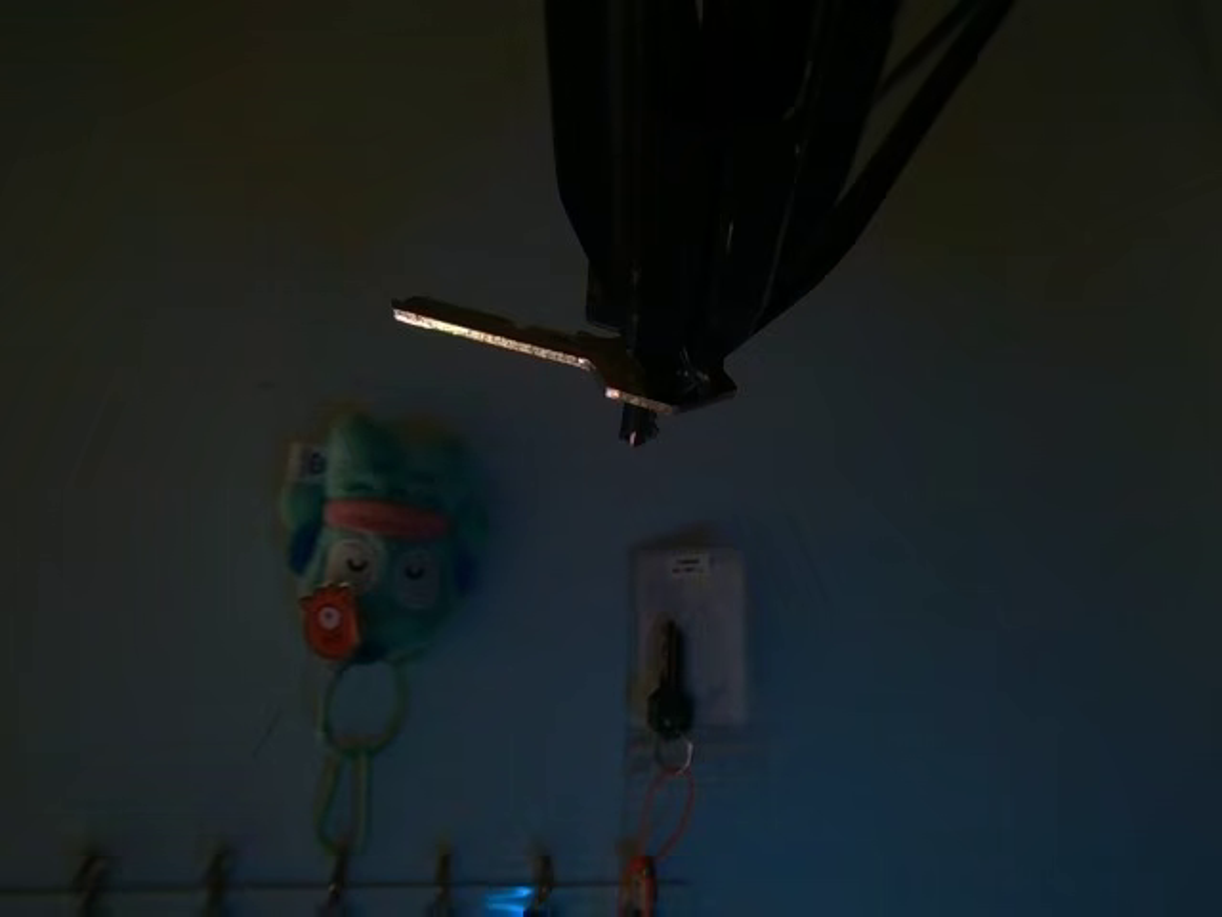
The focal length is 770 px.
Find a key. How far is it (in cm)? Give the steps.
Position in the image: (669, 711)
Endpoints: (670, 621), (670, 740)
Span in the image = 740 − 621 = 119 px
Actual span ≈ 5.3 cm
Depth = focal length × actual span / span in the image = 770 × 5.3 / 119 = 34.3 cm
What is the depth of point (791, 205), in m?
0.080
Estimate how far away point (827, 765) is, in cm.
36.7
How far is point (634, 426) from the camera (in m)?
0.134
